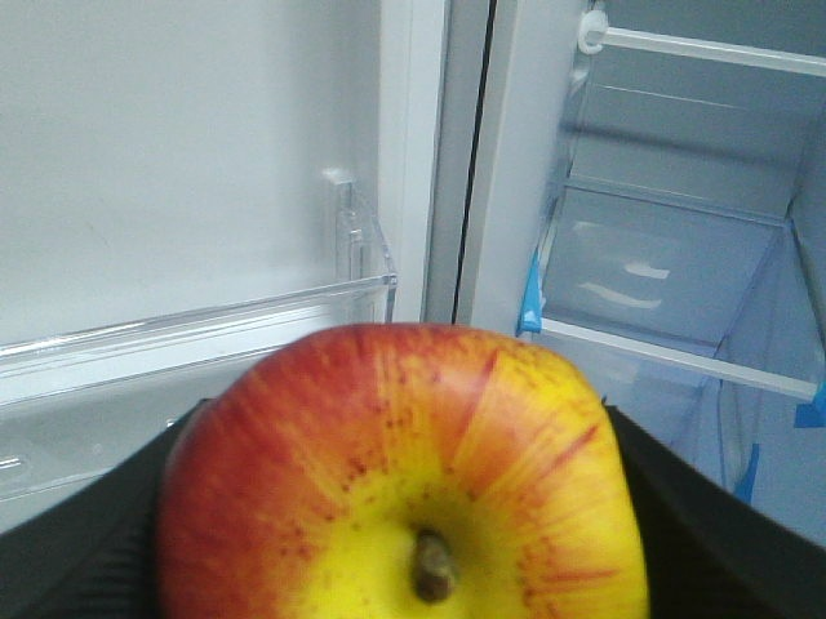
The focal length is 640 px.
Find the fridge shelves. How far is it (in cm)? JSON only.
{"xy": [669, 353], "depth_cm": 64.4}
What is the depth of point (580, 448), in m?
0.084
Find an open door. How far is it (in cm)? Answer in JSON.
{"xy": [195, 169], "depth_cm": 31.2}
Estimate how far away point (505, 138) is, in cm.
40.1
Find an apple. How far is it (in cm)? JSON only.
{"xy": [402, 479], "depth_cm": 8.2}
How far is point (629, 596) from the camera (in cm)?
8.1
